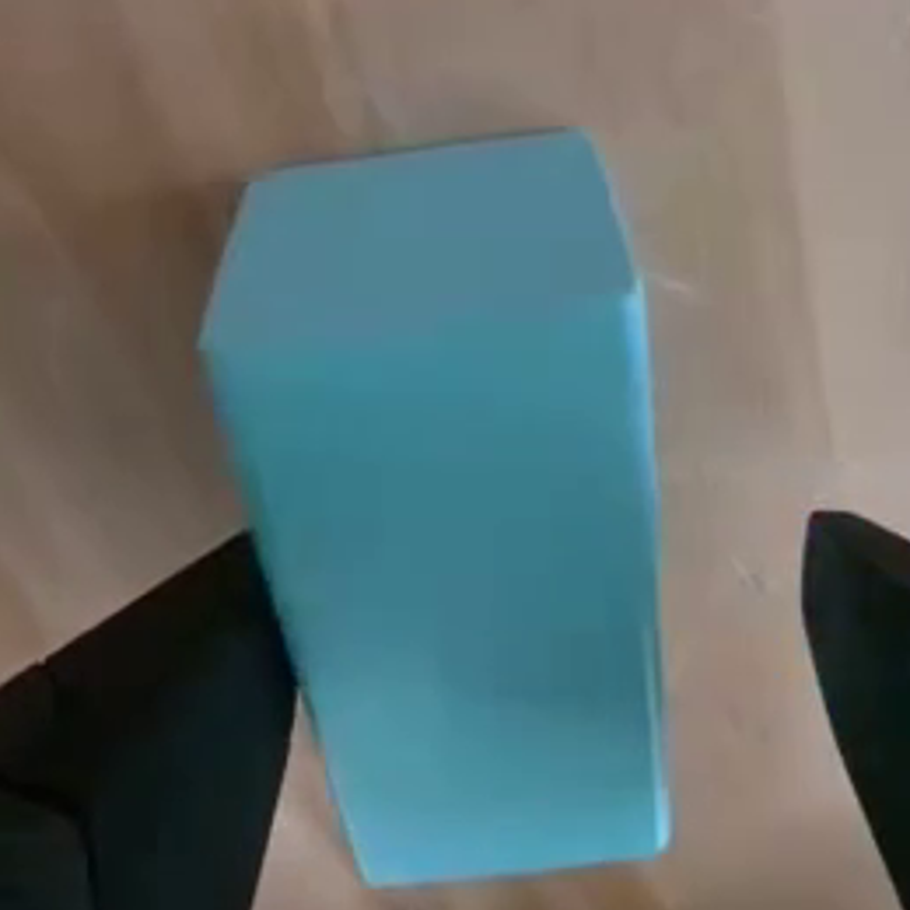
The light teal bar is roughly 3 centimetres across.
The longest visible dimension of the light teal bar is 7 centimetres.
